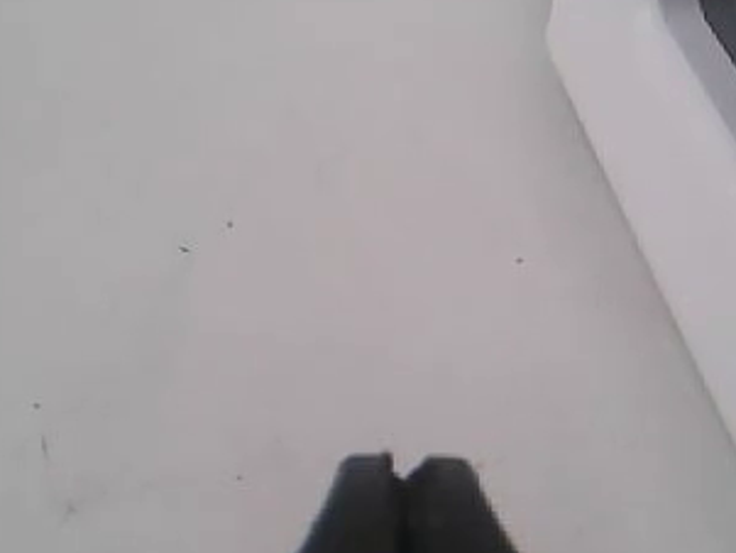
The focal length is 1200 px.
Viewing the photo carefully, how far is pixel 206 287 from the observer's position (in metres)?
0.304

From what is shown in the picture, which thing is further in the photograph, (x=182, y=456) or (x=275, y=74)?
(x=275, y=74)

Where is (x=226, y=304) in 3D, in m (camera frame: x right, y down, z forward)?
(-0.035, 0.007, 0.300)

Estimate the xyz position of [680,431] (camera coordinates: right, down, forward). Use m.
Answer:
(0.073, 0.036, 0.283)

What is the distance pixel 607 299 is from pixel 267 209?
94 millimetres

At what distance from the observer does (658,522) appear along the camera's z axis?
0.865ft

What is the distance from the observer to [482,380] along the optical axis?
28.9 cm

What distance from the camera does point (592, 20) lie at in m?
0.326

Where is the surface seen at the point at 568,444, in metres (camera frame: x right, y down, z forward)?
(0.046, 0.038, 0.277)

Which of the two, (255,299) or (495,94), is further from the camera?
(495,94)

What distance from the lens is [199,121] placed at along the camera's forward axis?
0.353 metres

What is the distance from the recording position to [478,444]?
0.903 ft

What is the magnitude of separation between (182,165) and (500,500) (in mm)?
135

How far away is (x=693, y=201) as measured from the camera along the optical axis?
27.7 cm

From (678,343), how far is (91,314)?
14.6 cm

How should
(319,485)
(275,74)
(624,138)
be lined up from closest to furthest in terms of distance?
(319,485)
(624,138)
(275,74)

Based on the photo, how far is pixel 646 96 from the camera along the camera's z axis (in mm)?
298

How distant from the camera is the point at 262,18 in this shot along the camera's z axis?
39.5 centimetres

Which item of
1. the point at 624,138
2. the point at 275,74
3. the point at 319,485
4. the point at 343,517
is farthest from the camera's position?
the point at 275,74

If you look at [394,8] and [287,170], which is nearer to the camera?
[287,170]

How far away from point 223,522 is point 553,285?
111 millimetres

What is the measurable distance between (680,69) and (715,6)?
22mm
